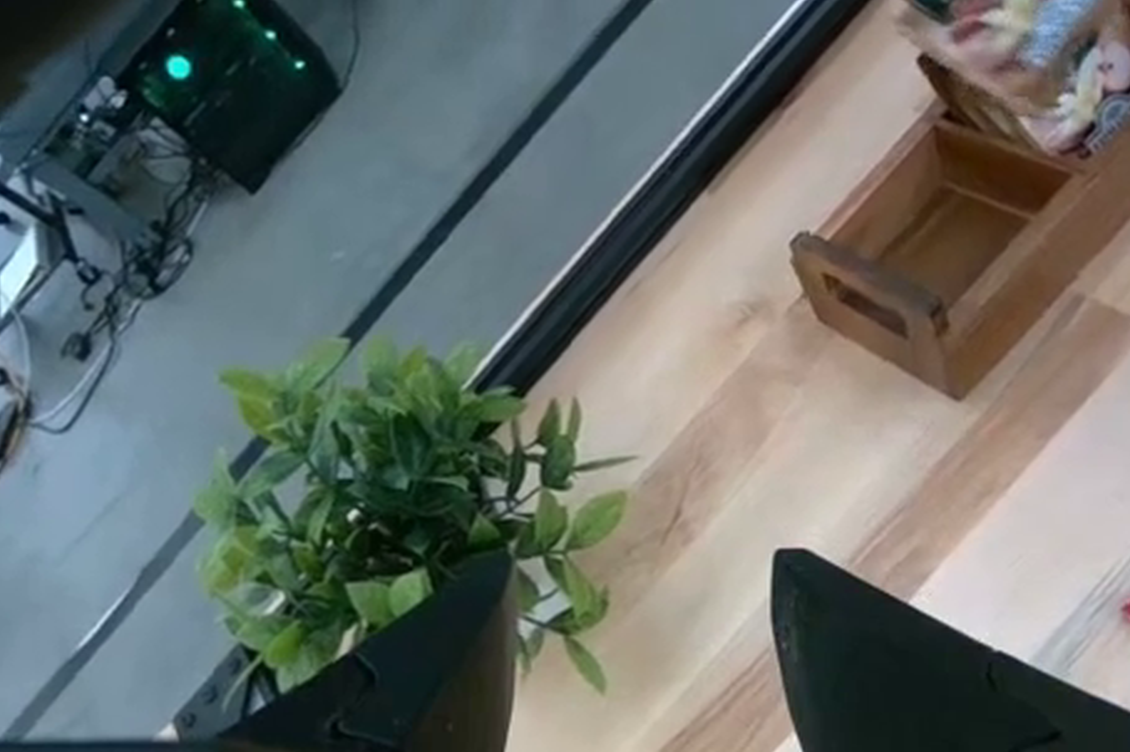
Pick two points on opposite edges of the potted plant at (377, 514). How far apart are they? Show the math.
True size ≈ 15.8 cm
Opposite edges: (199, 514), (622, 514)
Size in pixels = 622 − 199 = 423 px
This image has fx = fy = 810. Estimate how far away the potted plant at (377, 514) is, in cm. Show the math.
Distance from the camera = focal length × true size / size in pixels = 810 × 15.8 / 423 = 30.3 cm
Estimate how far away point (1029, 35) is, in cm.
29.8
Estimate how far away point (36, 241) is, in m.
2.888
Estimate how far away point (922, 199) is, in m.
0.356
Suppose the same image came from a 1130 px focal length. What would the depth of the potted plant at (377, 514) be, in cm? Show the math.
Distance from the camera = focal length × true size / size in pixels = 1130 × 15.8 / 423 = 42.2 cm
